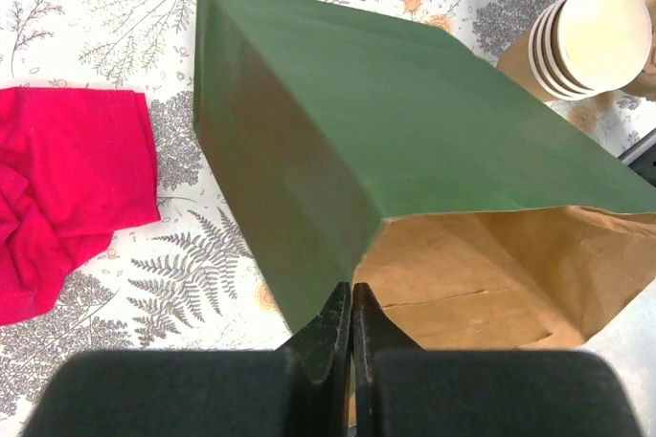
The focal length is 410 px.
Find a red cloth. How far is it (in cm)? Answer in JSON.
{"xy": [56, 148], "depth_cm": 35.8}
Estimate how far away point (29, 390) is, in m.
0.387
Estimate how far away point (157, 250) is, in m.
0.400
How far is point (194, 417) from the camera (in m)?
0.031
